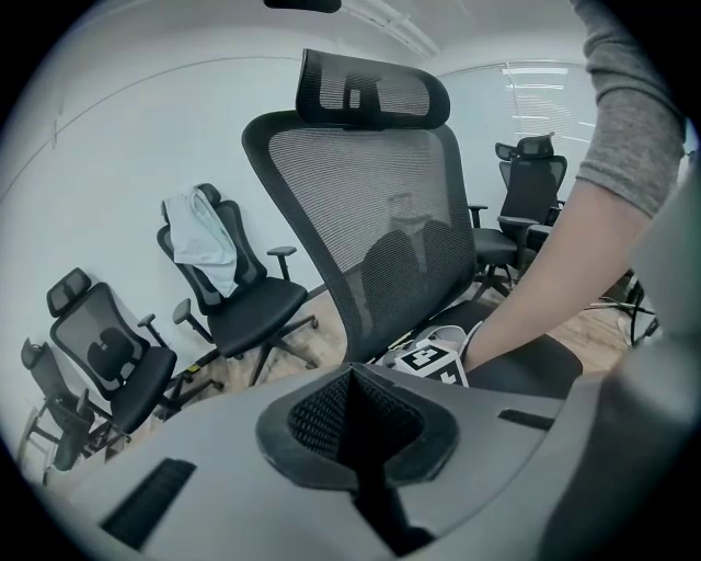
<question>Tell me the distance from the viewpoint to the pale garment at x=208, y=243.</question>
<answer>28.7 in.</answer>
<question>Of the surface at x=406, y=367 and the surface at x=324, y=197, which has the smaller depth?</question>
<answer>The surface at x=406, y=367.</answer>
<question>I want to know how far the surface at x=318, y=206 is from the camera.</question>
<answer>9.8 in.</answer>
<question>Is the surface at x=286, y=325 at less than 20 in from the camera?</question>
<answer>No.</answer>
